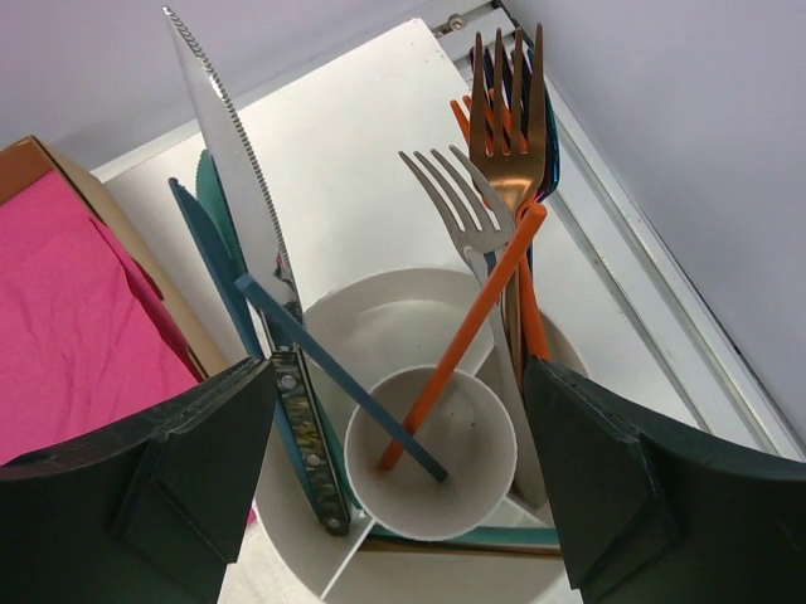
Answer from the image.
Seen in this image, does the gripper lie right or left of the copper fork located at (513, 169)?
Left
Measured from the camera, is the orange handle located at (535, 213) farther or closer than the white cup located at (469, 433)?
Closer
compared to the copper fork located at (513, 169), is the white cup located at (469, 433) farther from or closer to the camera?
Farther
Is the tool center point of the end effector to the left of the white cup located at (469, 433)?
Yep
